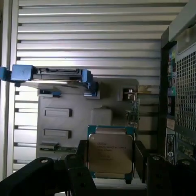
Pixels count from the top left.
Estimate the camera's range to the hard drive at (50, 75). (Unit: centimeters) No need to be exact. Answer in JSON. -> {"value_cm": 21}
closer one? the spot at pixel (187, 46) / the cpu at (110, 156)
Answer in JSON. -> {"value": "cpu at (110, 156)"}
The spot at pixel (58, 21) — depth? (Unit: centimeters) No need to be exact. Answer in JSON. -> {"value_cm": 37}
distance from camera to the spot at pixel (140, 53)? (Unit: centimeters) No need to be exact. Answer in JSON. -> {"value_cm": 35}
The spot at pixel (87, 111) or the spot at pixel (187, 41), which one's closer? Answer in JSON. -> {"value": "spot at pixel (187, 41)"}
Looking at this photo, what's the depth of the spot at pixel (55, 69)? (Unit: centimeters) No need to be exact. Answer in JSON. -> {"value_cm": 21}
